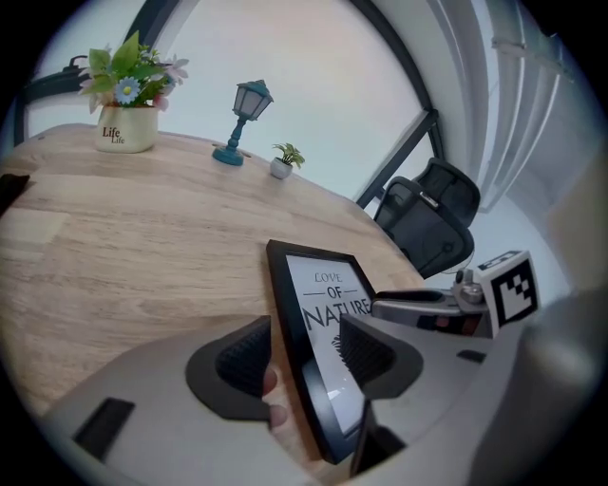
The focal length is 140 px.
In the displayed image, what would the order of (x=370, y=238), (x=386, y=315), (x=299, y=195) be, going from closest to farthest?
(x=386, y=315), (x=299, y=195), (x=370, y=238)

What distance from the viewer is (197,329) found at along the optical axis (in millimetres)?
71

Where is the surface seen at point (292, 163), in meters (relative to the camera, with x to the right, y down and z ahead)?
(-0.037, -0.207, 0.338)

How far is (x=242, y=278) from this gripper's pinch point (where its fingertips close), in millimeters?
68

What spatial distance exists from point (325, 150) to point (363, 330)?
0.958 metres

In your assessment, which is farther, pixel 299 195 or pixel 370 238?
pixel 370 238

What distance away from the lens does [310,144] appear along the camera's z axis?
73.3cm

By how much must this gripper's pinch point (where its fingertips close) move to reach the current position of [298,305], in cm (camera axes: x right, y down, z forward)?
(-1.5, 0.1, 0.9)

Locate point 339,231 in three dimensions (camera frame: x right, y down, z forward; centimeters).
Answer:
(7.6, -2.8, 31.9)

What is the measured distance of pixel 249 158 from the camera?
1.188 ft

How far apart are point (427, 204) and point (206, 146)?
776mm

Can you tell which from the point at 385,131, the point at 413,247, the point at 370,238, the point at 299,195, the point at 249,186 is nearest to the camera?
the point at 249,186

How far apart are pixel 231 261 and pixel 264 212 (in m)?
0.108

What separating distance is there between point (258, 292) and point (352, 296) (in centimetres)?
11.6

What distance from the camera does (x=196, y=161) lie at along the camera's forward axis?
0.671 feet

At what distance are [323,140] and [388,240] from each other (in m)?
0.677

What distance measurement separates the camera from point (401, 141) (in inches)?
34.27

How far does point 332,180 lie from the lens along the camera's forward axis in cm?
98.0

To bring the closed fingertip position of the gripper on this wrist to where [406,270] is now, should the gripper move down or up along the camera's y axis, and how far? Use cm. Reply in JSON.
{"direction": "down", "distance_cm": 3.6}

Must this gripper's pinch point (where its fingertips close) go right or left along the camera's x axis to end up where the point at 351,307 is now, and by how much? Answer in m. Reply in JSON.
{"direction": "right", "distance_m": 0.044}

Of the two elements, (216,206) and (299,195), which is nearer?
(216,206)

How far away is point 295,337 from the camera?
97 millimetres

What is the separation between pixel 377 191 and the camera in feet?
3.603

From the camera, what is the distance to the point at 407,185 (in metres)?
0.549

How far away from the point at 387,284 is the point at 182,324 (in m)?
0.318

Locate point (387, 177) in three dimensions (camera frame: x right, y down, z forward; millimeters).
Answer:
(668, -552, 1023)

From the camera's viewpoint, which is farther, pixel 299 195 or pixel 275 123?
pixel 275 123
